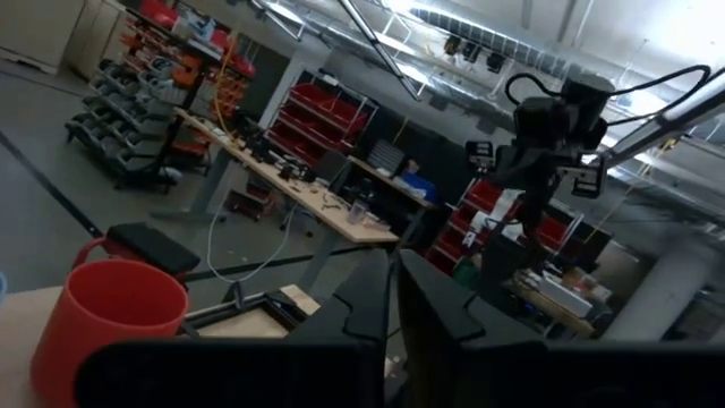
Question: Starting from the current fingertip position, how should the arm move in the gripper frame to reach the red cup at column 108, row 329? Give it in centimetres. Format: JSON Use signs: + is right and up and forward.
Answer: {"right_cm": -18.4, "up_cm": -10.6, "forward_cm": 10.6}

